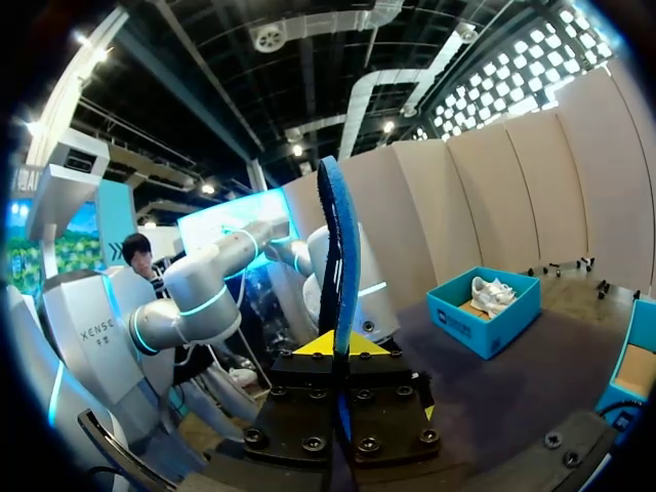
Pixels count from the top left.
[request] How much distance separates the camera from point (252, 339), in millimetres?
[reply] 2077 mm
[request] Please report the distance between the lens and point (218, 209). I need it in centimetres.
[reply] 162.7 cm
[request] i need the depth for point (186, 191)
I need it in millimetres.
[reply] 4672 mm
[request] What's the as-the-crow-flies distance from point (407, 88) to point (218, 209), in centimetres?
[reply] 542.1 cm
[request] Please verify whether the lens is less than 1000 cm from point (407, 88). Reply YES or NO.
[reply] YES
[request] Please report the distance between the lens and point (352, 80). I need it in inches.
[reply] 147.6 in
